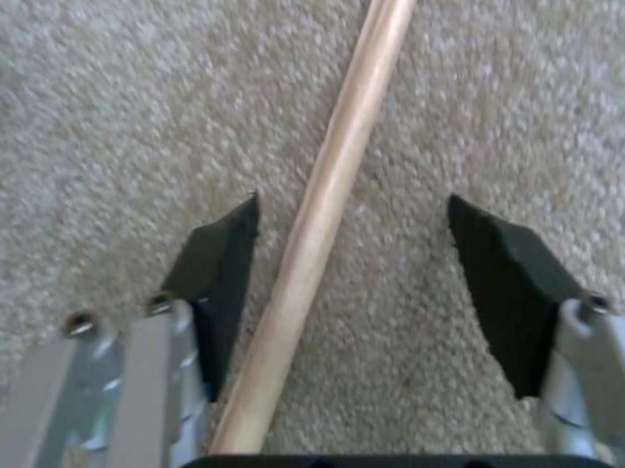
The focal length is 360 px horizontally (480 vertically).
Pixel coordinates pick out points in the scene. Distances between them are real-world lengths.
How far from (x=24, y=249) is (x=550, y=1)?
233 millimetres

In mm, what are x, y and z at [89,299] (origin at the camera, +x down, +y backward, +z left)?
(20, -148, 92)

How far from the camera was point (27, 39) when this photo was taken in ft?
0.563

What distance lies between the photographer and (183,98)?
155 millimetres

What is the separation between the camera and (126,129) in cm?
15.7

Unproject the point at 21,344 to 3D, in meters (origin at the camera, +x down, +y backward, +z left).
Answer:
(0.034, -0.150, 0.119)

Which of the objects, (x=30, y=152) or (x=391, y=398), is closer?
(x=391, y=398)

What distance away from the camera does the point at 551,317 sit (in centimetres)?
7.6

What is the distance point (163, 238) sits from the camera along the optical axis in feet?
0.484

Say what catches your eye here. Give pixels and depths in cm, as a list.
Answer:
- wooden stick [324, 201]: 13.2 cm

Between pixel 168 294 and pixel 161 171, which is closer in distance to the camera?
pixel 168 294

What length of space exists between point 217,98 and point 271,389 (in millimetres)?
93

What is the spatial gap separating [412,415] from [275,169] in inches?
3.38

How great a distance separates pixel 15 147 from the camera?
16.3 cm

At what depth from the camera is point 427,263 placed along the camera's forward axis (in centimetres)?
12.9

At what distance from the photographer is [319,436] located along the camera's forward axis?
0.413 feet

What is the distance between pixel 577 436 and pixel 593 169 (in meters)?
0.086

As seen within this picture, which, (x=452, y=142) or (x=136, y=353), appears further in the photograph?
(x=452, y=142)
